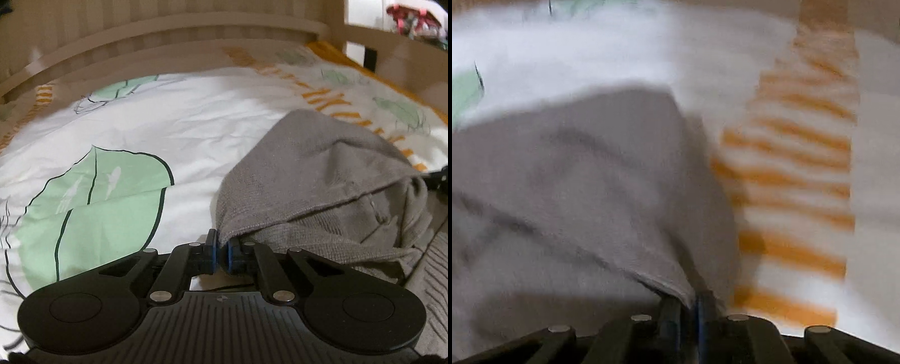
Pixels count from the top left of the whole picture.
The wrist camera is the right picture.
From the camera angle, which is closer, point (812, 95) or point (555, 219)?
point (555, 219)

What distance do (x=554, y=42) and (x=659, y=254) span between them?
43.2 centimetres

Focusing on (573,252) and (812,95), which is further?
(812,95)

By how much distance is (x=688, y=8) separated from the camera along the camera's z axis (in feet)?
1.867

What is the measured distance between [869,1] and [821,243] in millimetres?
754

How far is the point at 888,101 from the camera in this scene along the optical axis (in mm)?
321

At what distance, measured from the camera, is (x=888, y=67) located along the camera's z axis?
0.416m

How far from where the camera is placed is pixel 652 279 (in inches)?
5.41

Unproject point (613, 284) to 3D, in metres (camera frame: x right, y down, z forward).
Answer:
(-0.026, 0.042, 0.149)

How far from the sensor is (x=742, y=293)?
0.525 feet

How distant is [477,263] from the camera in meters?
0.165

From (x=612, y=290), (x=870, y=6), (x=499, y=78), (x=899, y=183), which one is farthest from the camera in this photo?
(x=870, y=6)

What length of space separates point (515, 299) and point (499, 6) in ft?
2.839

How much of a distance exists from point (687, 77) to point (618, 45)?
132mm

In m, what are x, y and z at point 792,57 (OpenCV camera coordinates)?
(0.135, -0.148, 0.410)

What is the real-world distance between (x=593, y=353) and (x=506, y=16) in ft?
2.600

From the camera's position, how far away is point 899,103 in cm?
32.1

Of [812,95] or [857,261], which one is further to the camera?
[812,95]

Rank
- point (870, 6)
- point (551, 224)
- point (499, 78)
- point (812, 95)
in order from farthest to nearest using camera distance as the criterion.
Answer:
point (870, 6), point (499, 78), point (812, 95), point (551, 224)

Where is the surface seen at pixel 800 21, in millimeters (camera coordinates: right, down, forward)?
(203, -271, 561)

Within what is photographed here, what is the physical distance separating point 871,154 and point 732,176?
0.112 m

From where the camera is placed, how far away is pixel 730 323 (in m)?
0.097

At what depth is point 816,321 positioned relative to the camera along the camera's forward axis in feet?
0.492
